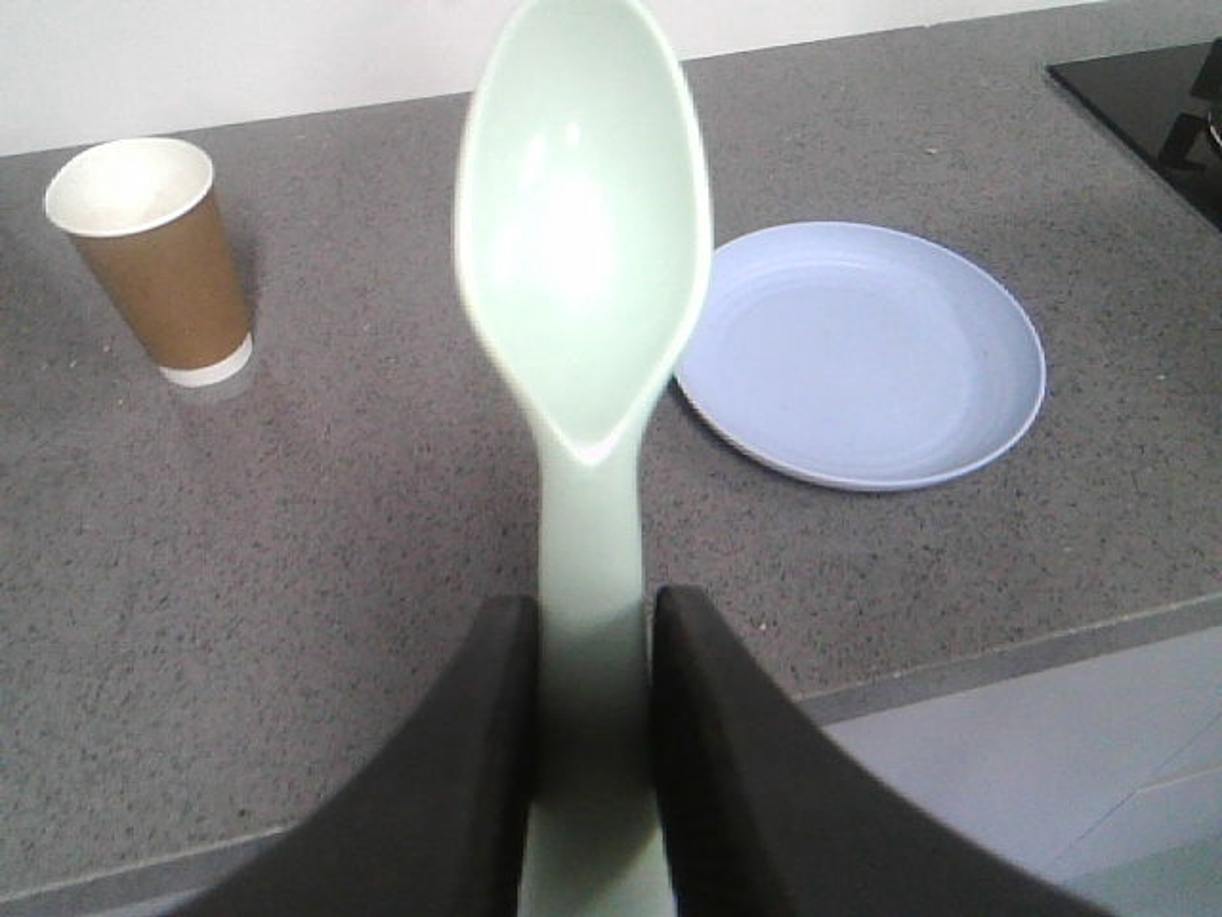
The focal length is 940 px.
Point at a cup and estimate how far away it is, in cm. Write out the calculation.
Position in the image: (134, 201)
Opposite edges: (111, 297), (220, 216)
Apparent size = √((220 − 111)² + (297 − 216)²) = 136 px
True size ≈ 7.7 cm
Distance = focal length × true size / apparent size = 940 × 7.7 / 136 = 53.2 cm
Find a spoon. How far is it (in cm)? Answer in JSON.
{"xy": [583, 224], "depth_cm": 14.1}
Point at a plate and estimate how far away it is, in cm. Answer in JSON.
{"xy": [860, 358], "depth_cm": 59.2}
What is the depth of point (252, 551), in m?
0.51
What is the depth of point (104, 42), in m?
0.72
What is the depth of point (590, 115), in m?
0.15
